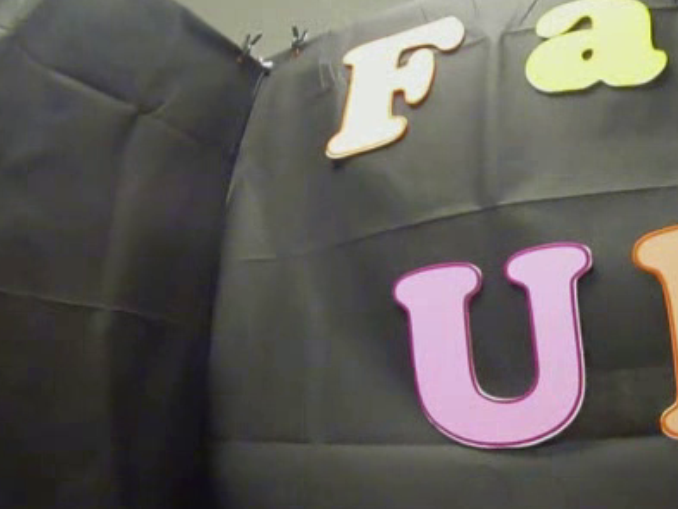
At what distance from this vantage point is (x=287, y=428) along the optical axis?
857 millimetres

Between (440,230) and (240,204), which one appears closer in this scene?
(440,230)

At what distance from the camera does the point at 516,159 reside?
2.494 feet

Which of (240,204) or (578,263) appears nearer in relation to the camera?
(578,263)

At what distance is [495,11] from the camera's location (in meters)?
0.91

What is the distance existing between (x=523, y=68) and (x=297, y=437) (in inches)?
29.78

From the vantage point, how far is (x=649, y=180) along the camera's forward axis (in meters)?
0.62

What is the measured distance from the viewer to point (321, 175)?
1009 mm

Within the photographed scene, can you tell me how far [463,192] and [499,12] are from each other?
427 millimetres

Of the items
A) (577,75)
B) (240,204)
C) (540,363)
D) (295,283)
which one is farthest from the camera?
(240,204)

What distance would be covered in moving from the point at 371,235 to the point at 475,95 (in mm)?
306

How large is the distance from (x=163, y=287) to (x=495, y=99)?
0.65 metres

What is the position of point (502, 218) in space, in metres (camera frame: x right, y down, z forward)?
(0.227, -0.059, 0.740)

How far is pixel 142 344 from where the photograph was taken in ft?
2.81

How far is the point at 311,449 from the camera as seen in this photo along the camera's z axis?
0.81 meters

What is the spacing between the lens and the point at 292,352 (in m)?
0.91

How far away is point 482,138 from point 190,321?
60.9cm

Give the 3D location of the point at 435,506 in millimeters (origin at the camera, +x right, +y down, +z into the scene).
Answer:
(105, 378, 657)

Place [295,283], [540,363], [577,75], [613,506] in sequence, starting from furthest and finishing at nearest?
[295,283]
[577,75]
[540,363]
[613,506]

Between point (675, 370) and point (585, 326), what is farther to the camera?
point (585, 326)

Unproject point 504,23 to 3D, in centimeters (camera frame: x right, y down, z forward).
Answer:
(24.6, -48.0, 88.6)

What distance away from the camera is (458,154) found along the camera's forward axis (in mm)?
831

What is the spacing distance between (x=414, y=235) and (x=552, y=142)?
0.26 meters
